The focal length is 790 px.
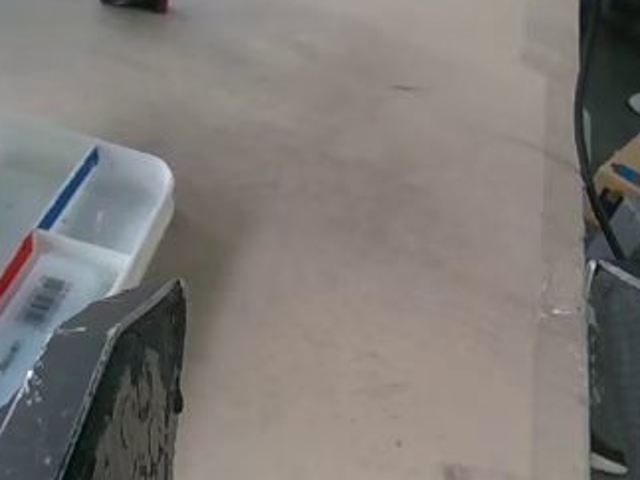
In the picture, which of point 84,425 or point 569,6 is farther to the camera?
point 569,6

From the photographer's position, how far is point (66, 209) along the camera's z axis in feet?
0.951

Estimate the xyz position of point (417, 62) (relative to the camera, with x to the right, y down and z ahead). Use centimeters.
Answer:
(5.7, -10.4, 46.5)

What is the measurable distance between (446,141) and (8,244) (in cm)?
22.5

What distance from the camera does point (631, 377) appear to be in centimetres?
8.8

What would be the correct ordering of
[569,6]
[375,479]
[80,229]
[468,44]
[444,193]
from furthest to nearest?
[569,6], [468,44], [444,193], [80,229], [375,479]

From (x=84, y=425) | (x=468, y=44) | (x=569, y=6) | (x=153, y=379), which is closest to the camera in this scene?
(x=84, y=425)

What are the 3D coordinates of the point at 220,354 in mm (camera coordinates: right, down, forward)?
(-33, 38, 262)

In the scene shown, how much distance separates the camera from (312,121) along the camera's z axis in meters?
0.390

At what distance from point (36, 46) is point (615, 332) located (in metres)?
0.346

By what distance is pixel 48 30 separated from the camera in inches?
15.35

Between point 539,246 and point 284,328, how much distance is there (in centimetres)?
13.8

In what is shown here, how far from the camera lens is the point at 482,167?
0.394 metres

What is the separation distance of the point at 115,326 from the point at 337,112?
33.4 cm

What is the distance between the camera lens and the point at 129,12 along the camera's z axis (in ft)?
1.401

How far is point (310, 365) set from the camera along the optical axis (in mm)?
268

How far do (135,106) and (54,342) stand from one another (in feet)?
0.982

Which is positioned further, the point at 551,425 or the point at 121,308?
the point at 551,425

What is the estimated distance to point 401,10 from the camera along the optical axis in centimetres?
51.1

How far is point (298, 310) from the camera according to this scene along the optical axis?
287 millimetres

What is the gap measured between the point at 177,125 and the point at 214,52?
3.02 inches

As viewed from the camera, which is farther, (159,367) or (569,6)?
(569,6)

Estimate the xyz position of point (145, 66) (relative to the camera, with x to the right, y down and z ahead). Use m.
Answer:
(-0.086, -0.086, 0.389)
